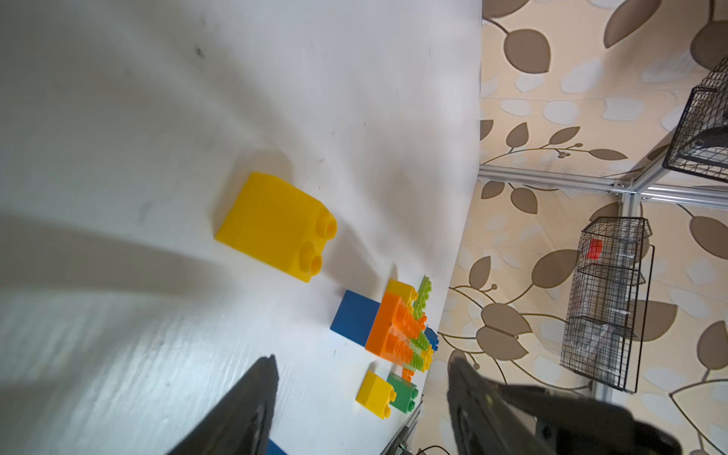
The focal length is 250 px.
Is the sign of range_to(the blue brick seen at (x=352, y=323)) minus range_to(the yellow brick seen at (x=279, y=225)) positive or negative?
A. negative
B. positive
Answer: B
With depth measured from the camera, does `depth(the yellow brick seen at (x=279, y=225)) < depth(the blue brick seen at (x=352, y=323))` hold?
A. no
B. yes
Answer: B
